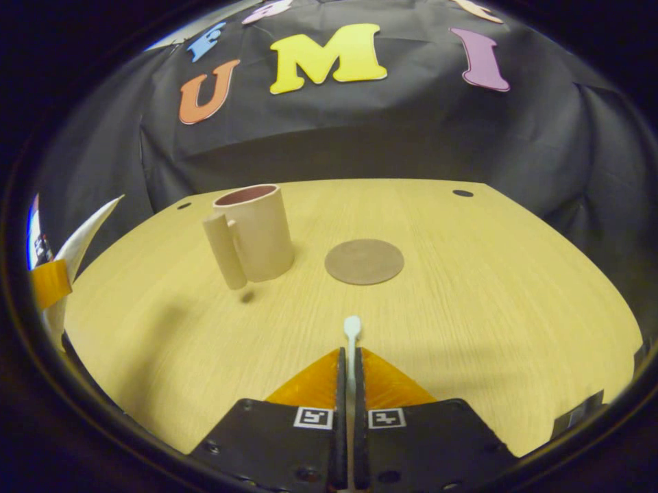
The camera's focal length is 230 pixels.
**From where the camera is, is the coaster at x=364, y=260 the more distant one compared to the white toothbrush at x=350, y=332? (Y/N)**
Y

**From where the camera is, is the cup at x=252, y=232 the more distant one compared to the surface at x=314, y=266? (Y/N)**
N

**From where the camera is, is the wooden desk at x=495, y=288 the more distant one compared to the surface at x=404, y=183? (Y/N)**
N

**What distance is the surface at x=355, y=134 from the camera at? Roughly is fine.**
55 centimeters

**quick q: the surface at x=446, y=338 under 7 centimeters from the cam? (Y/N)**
N

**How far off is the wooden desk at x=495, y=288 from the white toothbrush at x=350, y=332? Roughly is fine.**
16 centimeters

